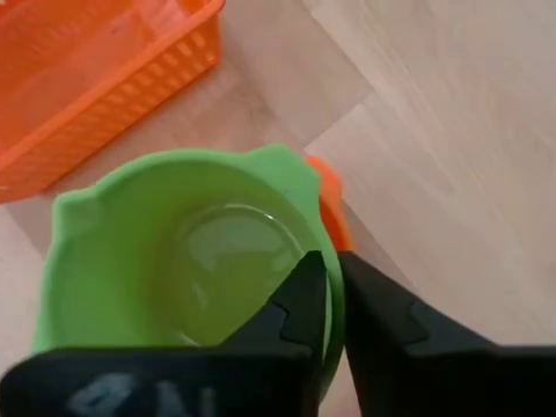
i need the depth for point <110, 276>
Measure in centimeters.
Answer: around 12.4cm
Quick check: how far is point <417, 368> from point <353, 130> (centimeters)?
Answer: around 14.8cm
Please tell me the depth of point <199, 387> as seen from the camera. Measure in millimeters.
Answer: around 35mm
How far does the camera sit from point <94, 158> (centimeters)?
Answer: around 20.1cm
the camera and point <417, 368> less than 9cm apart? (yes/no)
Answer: yes
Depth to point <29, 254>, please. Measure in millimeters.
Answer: around 203mm
